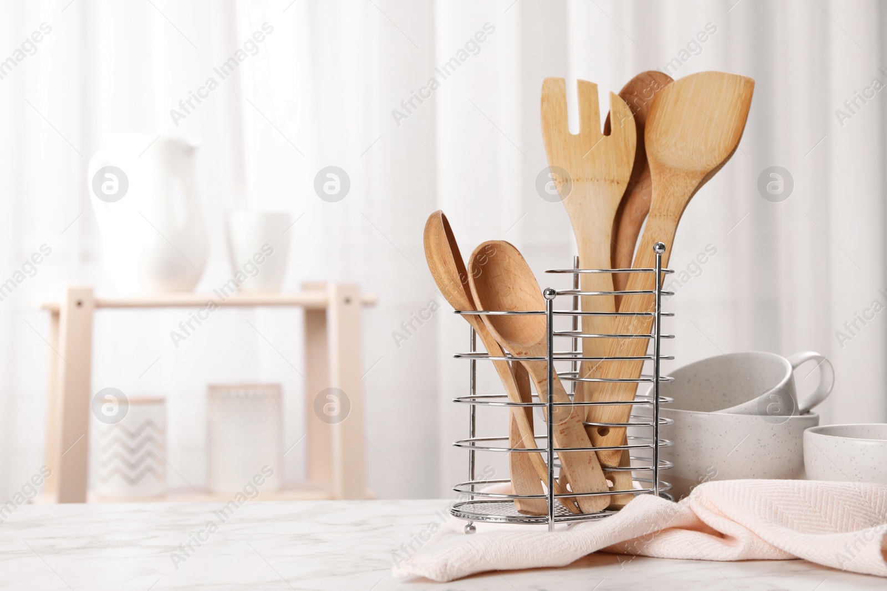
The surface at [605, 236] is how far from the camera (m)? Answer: From the viewpoint of this photo, the surface at [605, 236] is 0.84m away.
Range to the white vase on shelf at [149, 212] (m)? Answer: The distance between the lens and the white vase on shelf at [149, 212] is 1.49m.
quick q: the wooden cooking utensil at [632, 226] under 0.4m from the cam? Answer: No.
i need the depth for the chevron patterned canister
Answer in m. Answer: The chevron patterned canister is at a depth of 1.50m.
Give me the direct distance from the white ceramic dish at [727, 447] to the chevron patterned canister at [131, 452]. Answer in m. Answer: The segment joining the white ceramic dish at [727, 447] and the chevron patterned canister at [131, 452] has a length of 0.89m.
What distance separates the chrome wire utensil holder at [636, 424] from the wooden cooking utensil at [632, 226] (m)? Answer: The segment joining the chrome wire utensil holder at [636, 424] and the wooden cooking utensil at [632, 226] has a length of 0.15m.
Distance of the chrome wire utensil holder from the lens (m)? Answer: The chrome wire utensil holder appears at a camera distance of 0.81m.
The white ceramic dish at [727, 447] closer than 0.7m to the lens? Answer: No.
